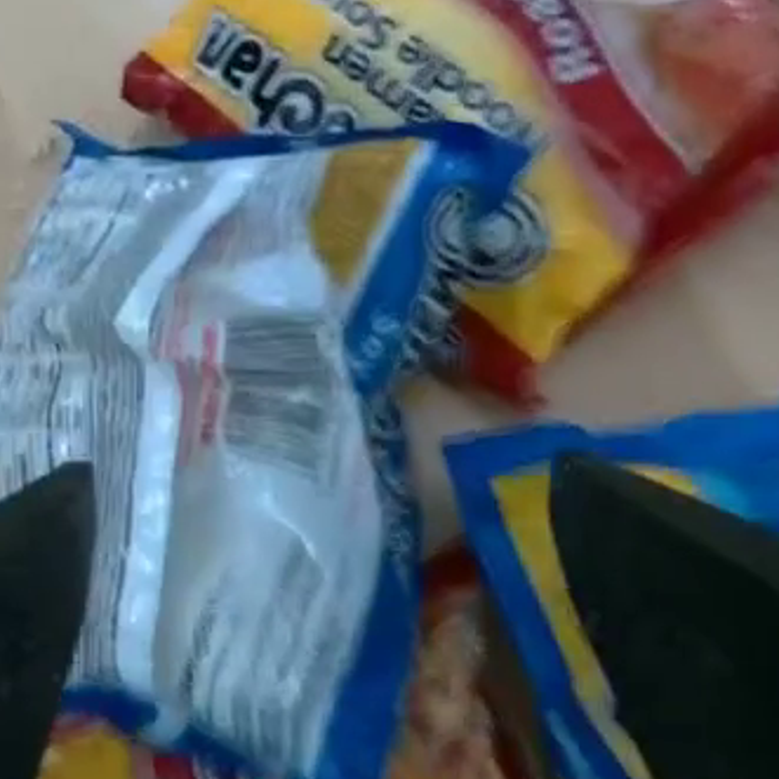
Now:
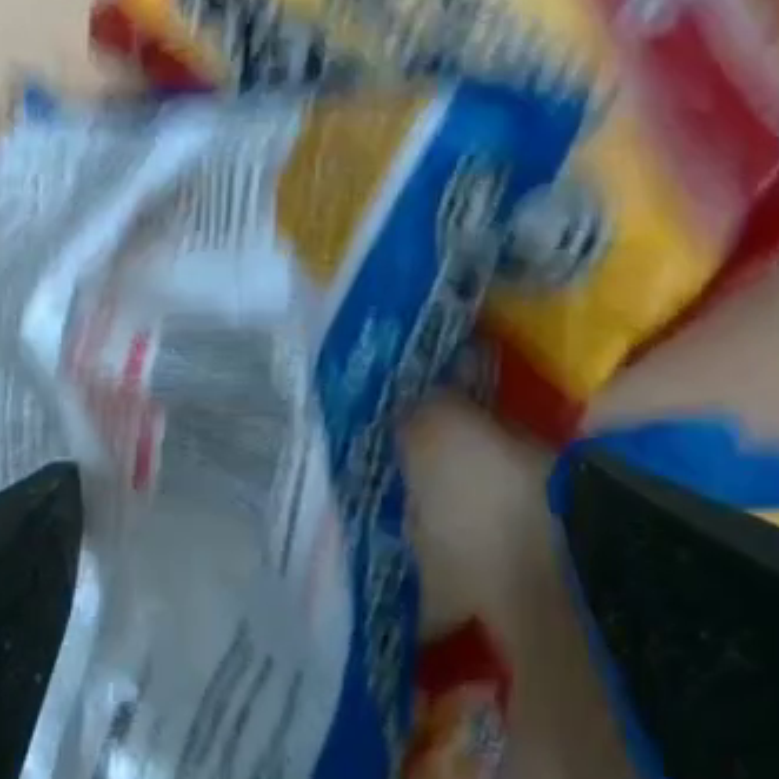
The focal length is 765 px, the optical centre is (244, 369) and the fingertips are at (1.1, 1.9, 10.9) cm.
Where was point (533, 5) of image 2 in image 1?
[486, 71]
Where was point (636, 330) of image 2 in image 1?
[572, 316]
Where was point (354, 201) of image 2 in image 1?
[365, 224]
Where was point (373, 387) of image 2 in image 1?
[387, 361]
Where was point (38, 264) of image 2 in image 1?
[122, 281]
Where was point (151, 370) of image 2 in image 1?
[222, 356]
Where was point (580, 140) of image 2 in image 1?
[523, 173]
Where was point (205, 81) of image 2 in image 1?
[228, 124]
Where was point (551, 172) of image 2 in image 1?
[504, 198]
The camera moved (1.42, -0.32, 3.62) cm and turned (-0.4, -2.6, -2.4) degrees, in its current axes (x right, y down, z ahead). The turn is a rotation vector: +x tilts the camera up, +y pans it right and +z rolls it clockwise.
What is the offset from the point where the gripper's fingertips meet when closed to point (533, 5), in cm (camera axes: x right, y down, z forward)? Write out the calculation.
In image 1: (486, 71)
Lens distortion: small
With the camera's turn undone = (486, 71) rotated by (0.4, 2.6, 2.4) degrees = (538, 71)
Shift in y = 71 - 5 = 66 px
Pixels from centre = 71 - 369 = -298 px
Depth = (focal length · move down - pixels from centre · move ahead) / shift = (765 · (-0.32) - (-298) · 3.62) / 66 = (-244.8 - (-1078.76)) / 66 = 833.96 / 66 = 12.6 cm
Right of the camera = (x - centre x) · depth / focal length = (533 - 244) · 12.6 / 765 = 4.8 cm
Down from the camera = (y - centre y) · depth / focal length = (5 - 369) · 12.6 / 765 = -6.0 cm
From the fingertips = (right, down, depth) - fingertips = (4.8, -6.0, 12.6) - (1.1, 1.9, 10.9) = (3.7, -7.9, 1.7) cm
Would the fingertips close on that exact spot? no
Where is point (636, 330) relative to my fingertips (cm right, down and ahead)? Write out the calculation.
In image 1: (572, 316)
Lens distortion: small
With the camera's turn undone = (572, 316) rotated by (0.4, 2.6, 2.4) degrees = (616, 324)
Shift in x = 616 - 636 = -20 px
Pixels from centre = 616 - 244 = 372 px
Depth = (focal length · move right - pixels from centre · move ahead) / shift = (765 · 1.42 - 372 · 3.62) / (-20) = (1086.3 - 1346.64) / (-20) = -260.34 / (-20) = 13.0 cm
Right of the camera = (x - centre x) · depth / focal length = (636 - 244) · 13.0 / 765 = 6.7 cm
Down from the camera = (y - centre y) · depth / focal length = (330 - 369) · 13.0 / 765 = -0.7 cm
From the fingertips = (right, down, depth) - fingertips = (6.7, -0.7, 13.0) - (1.1, 1.9, 10.9) = (5.6, -2.6, 2.1) cm
Would the fingertips close on that exact spot? no
